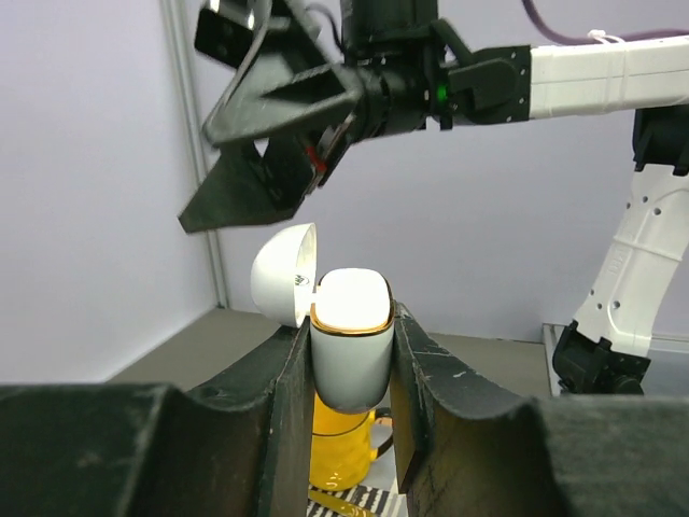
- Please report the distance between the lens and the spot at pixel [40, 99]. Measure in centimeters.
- That's 62.9 centimeters.
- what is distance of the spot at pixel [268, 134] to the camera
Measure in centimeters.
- Roughly 21.0 centimeters.
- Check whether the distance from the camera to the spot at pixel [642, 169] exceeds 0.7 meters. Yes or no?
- No.
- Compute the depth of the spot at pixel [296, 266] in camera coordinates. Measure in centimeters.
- I'd say 11.6 centimeters.
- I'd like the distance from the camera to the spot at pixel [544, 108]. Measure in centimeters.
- 33.7 centimeters or so.
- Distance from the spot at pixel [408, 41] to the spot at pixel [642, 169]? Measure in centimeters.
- I'd say 28.8 centimeters.
